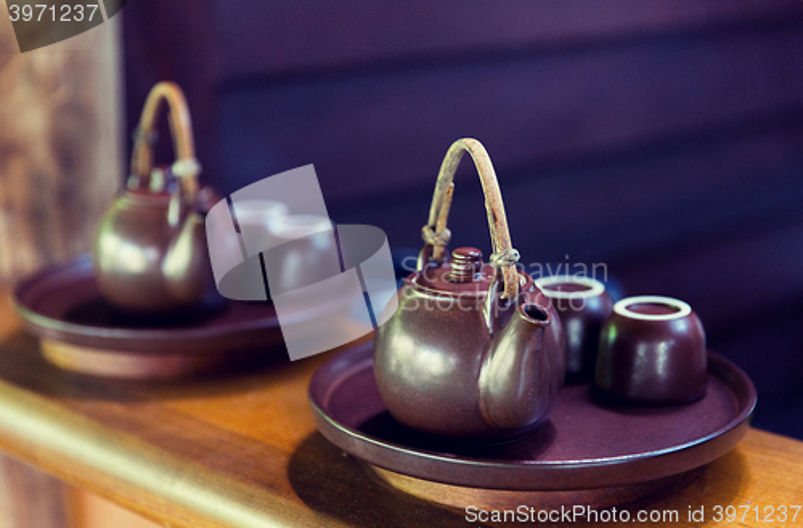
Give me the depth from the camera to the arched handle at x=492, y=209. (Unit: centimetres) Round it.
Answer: I'd estimate 69 centimetres.
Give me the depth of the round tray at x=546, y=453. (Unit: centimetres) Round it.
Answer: I'd estimate 71 centimetres.
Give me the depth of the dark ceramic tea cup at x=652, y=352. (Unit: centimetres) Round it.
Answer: I'd estimate 76 centimetres.
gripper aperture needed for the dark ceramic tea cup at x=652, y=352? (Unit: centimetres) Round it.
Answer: Around 7 centimetres, I'd say.
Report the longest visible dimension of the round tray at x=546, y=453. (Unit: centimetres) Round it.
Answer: About 26 centimetres, I think.
